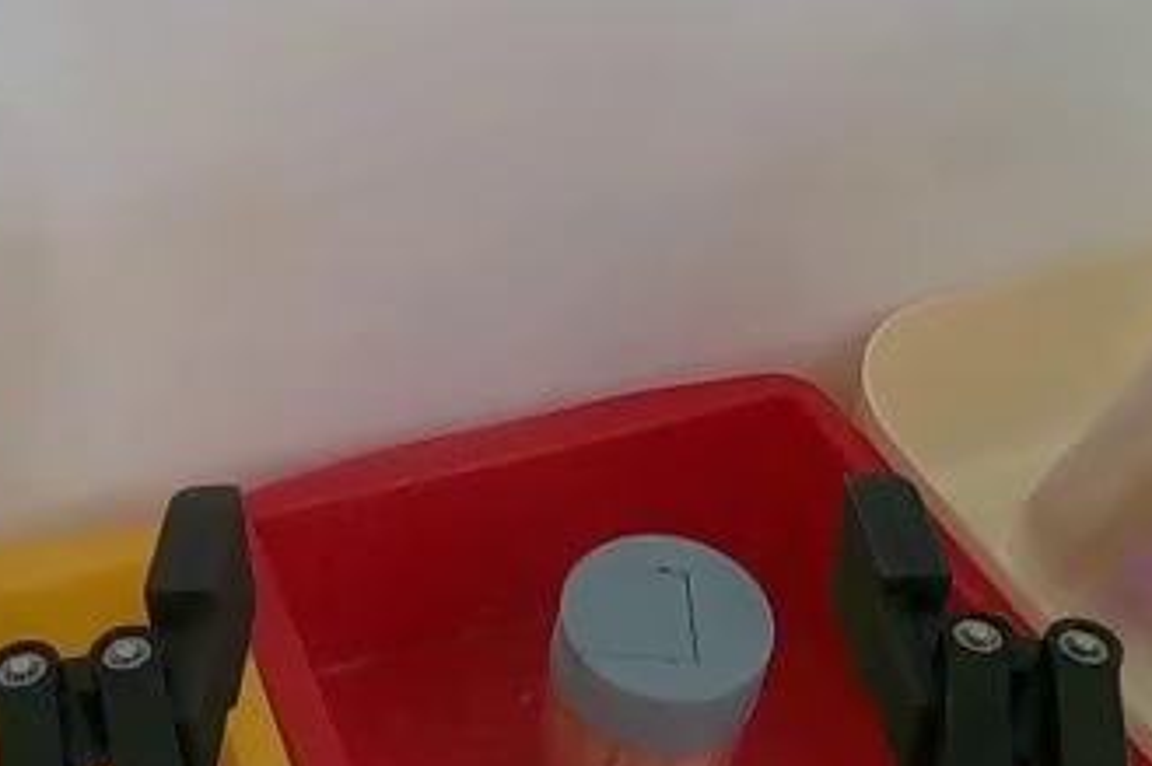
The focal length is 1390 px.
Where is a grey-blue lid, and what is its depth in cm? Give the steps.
Location: (667, 624)
Edges: (557, 617), (764, 669)
Size in the image = sqrt((764 - 557)^2 + (669 - 617)^2) = 213 px
Actual size: about 4.8 cm
Depth = focal length * actual size / size in the image = 1390 * 4.8 / 213 = 31.3 cm
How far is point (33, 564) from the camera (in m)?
0.340
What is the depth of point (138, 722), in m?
0.136
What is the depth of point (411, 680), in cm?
40.1
